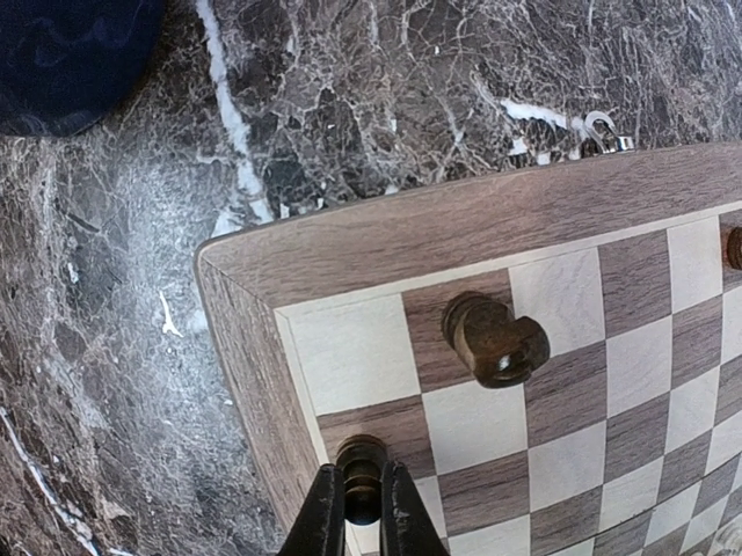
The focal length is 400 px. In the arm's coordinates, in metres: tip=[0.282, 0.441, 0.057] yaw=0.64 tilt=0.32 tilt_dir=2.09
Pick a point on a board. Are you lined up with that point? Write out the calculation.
Board: at (609, 454)
Going straight down, the gripper lands at: (359, 450)
Offset right in the image ≈ 0.089 m
Offset up in the image ≈ -0.014 m
Image right, in the arm's axes = (cos(yaw), sin(yaw)) = (cos(0.64), sin(0.64)) = (0.802, 0.597)
Image up, in the arm's axes = (-sin(yaw), cos(yaw)) = (-0.597, 0.802)
Move = offset right · image right + offset up · image up = 0.089 · (0.802, 0.597) + (-0.014) · (-0.597, 0.802) = (0.080, 0.042) m
Goal = tip + move = (0.282, 0.441) + (0.080, 0.042) = (0.362, 0.483) m
Length of the move = √(0.080² + 0.042²) = 0.090 m
Lined up (within 0.02 m)? 0.090 ≥ 0.02, so no
